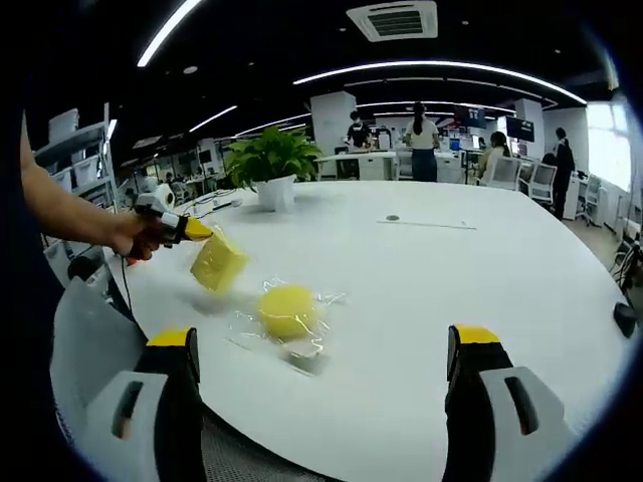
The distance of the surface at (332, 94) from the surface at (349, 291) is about 5.85m.
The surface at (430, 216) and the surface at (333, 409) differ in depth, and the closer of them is the surface at (333, 409).
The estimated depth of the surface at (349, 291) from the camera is 0.34m.
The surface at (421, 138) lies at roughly 2.32m from the camera.
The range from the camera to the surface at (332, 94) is 4.71m.
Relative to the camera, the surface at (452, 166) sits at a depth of 2.58m.
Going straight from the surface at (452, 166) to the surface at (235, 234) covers 3.10m.
